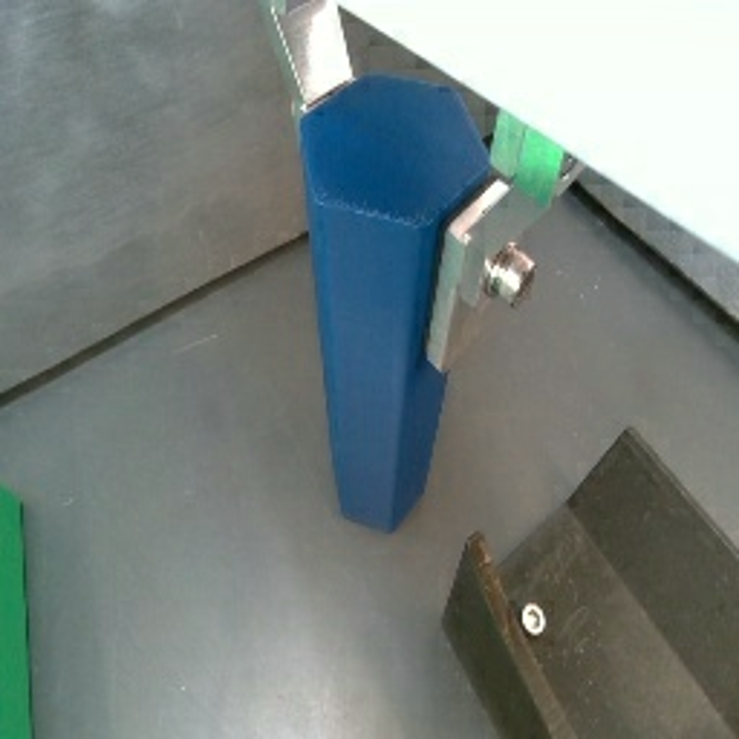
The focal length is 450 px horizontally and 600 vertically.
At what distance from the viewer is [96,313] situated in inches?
10.93

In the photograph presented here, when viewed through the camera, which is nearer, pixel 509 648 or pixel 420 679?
pixel 509 648

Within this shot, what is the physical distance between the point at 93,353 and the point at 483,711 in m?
0.266

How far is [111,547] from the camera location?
0.226 m

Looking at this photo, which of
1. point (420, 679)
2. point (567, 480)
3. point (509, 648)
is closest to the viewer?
point (509, 648)

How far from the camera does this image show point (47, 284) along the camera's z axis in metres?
0.267

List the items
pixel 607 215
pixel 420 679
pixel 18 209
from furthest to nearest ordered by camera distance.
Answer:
pixel 607 215 → pixel 18 209 → pixel 420 679

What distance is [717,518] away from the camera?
22.2 centimetres

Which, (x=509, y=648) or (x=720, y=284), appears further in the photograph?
(x=720, y=284)

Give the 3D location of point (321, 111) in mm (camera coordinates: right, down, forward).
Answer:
(-12, -59, 135)

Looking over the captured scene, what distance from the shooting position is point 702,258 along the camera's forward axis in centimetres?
28.0

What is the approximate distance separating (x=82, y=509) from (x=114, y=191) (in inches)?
5.60

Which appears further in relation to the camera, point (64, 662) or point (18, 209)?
point (18, 209)

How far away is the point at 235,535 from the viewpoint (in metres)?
0.226

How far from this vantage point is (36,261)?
0.263 meters

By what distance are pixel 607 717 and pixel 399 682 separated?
83 millimetres

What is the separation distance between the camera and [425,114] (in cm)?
14.2

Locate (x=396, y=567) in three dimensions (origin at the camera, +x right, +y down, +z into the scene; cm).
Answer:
(1.7, 7.0, 21.7)

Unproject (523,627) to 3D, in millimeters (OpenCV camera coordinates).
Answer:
(70, 82, 193)

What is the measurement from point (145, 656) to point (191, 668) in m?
0.022

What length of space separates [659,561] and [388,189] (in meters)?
0.172

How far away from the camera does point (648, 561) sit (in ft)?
0.644

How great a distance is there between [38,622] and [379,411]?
181 millimetres
